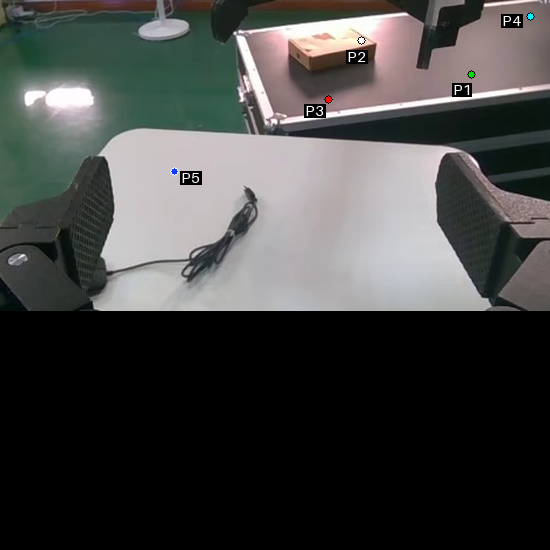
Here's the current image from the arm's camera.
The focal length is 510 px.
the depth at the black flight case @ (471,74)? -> ~155 centimeters
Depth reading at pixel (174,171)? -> ~76 centimeters
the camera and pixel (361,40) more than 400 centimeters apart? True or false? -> false
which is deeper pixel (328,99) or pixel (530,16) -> pixel (530,16)
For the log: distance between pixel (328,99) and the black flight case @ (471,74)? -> ~46 centimeters
